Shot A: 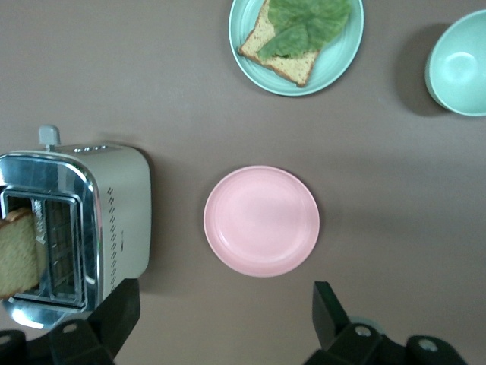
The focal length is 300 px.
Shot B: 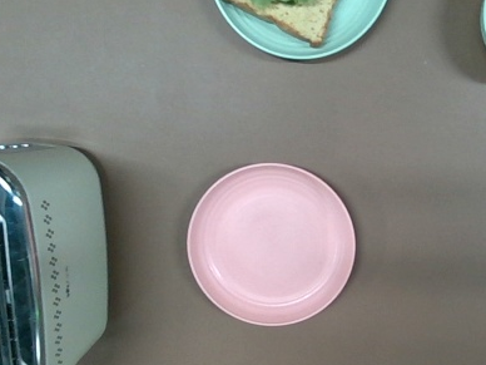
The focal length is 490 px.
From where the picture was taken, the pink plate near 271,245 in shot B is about 59.6 cm away.
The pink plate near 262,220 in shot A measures 19.8 cm across.
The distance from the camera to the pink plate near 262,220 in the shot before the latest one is 52.4 cm.
